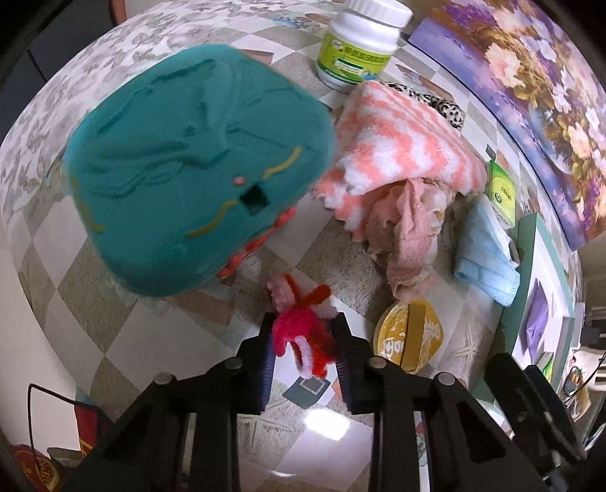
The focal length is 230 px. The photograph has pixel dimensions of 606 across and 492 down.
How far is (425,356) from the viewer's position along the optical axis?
128 mm

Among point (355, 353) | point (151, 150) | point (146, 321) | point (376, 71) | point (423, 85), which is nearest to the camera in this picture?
point (151, 150)

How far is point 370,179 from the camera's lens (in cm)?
9.7

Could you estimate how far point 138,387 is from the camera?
103mm

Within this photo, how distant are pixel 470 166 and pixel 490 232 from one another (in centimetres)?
8.4

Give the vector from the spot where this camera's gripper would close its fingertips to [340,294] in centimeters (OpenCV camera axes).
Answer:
(2.4, -1.4, 1.0)

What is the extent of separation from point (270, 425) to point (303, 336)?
0.074m

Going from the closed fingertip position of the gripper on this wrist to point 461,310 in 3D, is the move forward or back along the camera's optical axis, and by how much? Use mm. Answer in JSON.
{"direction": "forward", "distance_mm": 28}

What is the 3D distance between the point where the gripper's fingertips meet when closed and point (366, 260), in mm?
57

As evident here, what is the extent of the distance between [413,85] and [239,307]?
11.95 inches

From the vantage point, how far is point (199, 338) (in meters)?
0.121

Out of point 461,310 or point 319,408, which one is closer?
point 319,408

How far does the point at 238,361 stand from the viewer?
78mm

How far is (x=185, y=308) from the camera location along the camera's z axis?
12.2cm

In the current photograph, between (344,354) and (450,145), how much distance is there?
11.7cm

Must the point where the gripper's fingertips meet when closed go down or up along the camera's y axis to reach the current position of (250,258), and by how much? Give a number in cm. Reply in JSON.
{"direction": "up", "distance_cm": 3.5}

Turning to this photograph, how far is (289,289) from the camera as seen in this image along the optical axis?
115 mm

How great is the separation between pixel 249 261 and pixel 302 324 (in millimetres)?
52

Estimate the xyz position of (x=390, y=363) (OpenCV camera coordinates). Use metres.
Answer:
(0.033, 0.039, 0.077)

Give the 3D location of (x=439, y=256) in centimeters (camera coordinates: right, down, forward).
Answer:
(10.9, -0.3, 16.1)

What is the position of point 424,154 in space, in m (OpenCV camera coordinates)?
(0.058, -0.050, 0.090)

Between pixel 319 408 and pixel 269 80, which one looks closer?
pixel 269 80

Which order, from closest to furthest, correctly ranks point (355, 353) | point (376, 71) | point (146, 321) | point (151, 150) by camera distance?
1. point (151, 150)
2. point (355, 353)
3. point (146, 321)
4. point (376, 71)

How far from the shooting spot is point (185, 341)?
0.119 metres

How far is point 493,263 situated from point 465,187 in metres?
0.088

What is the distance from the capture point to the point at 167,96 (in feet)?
0.154

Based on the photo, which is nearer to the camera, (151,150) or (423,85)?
(151,150)
